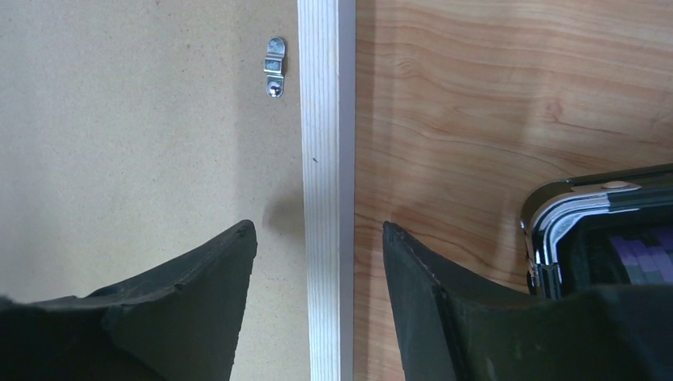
Aligning the TCP with the small metal clip requires a shift to the left.
Measured along the approach axis, the fingertips are short of the small metal clip by four centimetres.
